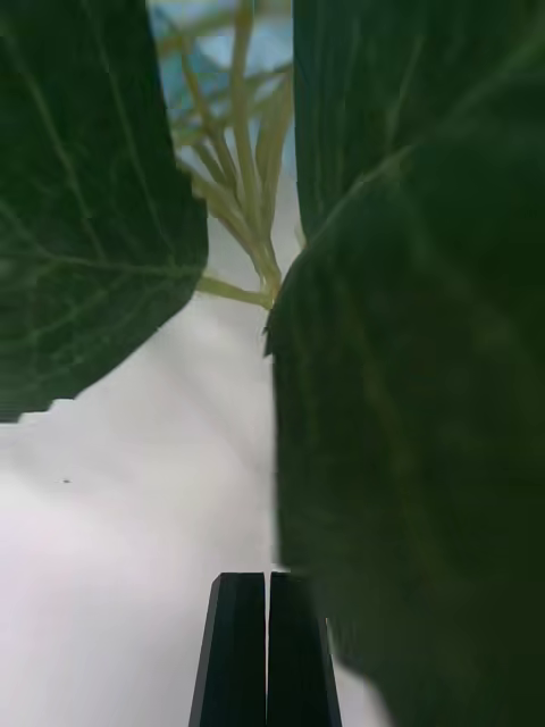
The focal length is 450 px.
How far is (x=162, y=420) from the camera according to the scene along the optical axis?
140 millimetres

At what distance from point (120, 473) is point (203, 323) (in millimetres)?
56

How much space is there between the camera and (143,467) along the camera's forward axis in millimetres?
143

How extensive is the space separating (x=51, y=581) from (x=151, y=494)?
0.161 feet

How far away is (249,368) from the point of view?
5.39 inches

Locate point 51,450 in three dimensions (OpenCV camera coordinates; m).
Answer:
(-0.069, 0.027, 0.140)

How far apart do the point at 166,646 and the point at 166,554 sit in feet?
0.132

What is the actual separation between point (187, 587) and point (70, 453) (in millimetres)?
63

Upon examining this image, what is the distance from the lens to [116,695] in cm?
16.7

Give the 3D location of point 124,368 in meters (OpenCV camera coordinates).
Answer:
(-0.044, 0.001, 0.135)

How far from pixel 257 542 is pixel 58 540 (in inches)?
2.63

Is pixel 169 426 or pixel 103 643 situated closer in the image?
pixel 169 426

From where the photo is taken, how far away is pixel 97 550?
15.0cm

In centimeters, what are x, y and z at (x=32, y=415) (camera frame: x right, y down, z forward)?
(-7.4, 1.6, 13.7)

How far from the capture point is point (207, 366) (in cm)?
13.6

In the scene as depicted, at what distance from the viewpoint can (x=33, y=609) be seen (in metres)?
0.155

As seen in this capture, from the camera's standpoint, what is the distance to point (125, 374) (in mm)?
135

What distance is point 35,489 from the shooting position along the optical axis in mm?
143

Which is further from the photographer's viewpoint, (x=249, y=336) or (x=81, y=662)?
(x=81, y=662)

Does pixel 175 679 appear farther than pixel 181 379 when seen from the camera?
Yes

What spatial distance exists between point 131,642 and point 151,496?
0.061 meters
